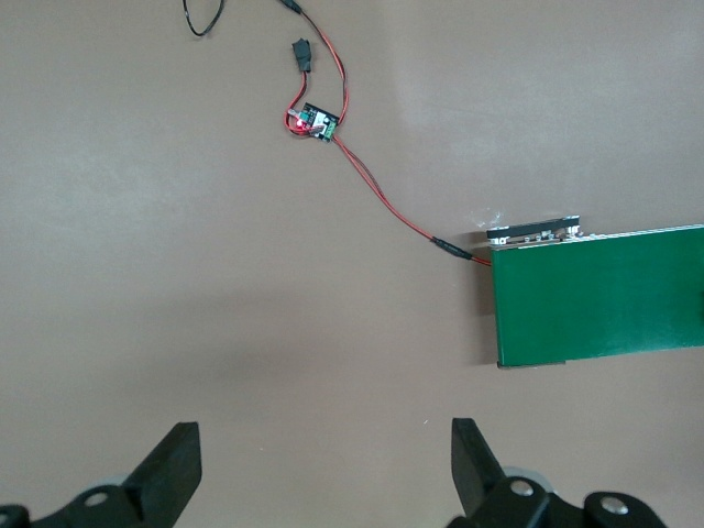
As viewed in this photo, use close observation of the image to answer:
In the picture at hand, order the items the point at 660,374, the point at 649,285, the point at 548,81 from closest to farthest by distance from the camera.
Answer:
the point at 649,285, the point at 548,81, the point at 660,374

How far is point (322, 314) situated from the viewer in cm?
60.1

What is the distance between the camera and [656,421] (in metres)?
0.609

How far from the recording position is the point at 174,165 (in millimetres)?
576

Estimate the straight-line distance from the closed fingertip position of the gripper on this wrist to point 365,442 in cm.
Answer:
50.5

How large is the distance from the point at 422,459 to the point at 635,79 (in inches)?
23.26

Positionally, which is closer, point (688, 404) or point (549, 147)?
point (549, 147)

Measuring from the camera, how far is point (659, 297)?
0.508 metres

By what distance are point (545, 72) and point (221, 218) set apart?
0.466 meters

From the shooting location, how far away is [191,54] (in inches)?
21.75

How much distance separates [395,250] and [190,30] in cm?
39.2

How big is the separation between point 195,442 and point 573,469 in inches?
25.76

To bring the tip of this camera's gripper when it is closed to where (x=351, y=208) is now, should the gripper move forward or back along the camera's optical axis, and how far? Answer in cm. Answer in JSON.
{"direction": "forward", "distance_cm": 41.3}

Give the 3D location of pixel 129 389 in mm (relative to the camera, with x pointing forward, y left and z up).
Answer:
(629, 336, -180)

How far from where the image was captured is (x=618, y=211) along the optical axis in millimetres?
565

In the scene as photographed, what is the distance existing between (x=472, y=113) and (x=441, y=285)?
0.230 metres

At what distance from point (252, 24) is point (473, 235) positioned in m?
0.399

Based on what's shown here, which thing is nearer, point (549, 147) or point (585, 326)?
point (585, 326)

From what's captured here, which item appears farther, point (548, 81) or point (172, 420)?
point (172, 420)

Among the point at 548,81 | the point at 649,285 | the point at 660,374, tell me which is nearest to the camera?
the point at 649,285

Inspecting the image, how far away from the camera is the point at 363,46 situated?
0.544 meters

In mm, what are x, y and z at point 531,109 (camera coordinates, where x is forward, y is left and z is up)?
(549, -229, 207)

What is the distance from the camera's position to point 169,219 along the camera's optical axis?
1.929ft

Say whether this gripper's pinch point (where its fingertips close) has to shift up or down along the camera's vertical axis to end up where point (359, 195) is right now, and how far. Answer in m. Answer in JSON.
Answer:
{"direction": "up", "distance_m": 0.161}

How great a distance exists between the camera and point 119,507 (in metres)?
0.100

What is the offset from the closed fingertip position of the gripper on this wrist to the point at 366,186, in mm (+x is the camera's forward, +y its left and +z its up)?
(408, -26, 173)

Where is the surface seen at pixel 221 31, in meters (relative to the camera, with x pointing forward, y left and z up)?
(0.547, 0.173, 0.307)
